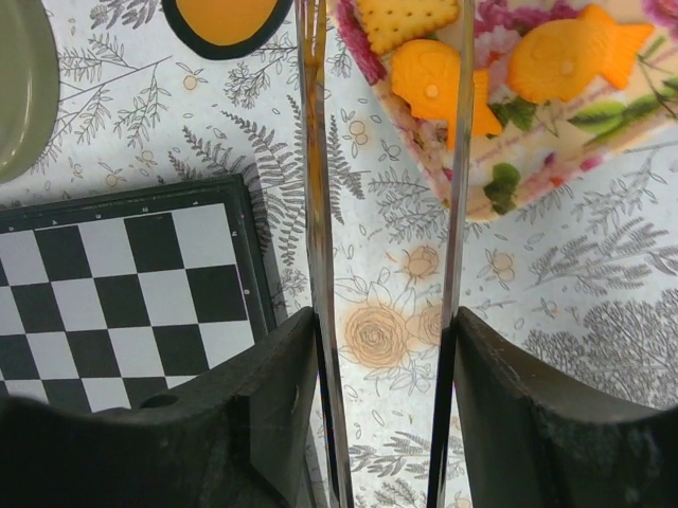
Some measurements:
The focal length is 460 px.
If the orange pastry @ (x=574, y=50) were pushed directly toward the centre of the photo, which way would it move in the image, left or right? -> Left
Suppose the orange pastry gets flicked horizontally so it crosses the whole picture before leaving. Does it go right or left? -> Left
